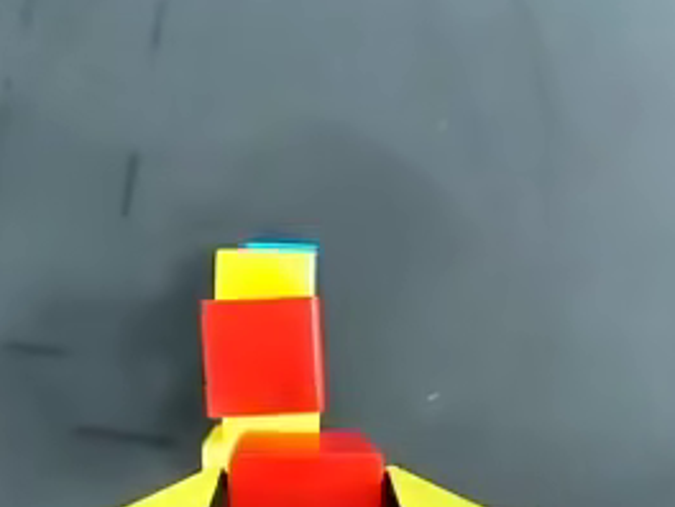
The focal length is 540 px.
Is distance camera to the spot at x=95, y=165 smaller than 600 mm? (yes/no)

Yes.

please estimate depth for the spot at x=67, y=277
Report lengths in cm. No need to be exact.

24 cm.

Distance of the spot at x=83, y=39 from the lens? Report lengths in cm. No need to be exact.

25 cm.

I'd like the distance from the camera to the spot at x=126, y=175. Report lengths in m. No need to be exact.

0.25 m.

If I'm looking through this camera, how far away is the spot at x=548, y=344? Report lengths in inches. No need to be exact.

10 in.

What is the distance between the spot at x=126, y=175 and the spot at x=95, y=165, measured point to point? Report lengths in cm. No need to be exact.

2 cm.

